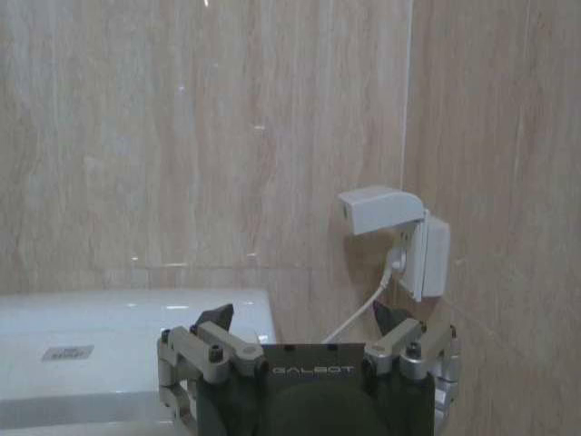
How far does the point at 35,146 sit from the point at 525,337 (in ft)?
2.391

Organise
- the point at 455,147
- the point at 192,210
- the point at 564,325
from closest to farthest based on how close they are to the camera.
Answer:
the point at 564,325, the point at 455,147, the point at 192,210

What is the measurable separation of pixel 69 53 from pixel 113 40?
0.070 metres

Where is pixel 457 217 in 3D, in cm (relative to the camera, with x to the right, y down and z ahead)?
(24.4, -0.5, 44.3)

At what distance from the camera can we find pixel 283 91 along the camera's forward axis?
19.56 inches

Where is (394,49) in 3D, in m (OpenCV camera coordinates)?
(0.175, -0.227, 0.517)

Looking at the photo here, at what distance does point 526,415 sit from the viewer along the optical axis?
12.94 inches

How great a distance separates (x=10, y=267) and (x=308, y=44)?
58.2cm

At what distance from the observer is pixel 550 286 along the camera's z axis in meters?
0.304

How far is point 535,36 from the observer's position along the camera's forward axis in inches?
12.86

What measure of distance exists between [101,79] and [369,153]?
1.489 feet

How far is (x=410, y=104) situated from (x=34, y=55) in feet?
2.034

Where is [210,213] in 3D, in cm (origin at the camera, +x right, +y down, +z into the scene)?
(-15.1, -1.1, 52.7)

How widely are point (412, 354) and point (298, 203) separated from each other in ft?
1.310

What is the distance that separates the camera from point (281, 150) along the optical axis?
50.4cm

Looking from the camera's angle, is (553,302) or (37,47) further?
(37,47)

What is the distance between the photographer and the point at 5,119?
473 millimetres

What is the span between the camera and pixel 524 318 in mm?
333

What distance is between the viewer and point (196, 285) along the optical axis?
0.530 meters

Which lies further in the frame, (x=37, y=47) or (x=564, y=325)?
(x=37, y=47)

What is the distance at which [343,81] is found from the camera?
0.508m

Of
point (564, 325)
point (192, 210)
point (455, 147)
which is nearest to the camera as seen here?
point (564, 325)

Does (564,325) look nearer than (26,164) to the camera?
Yes
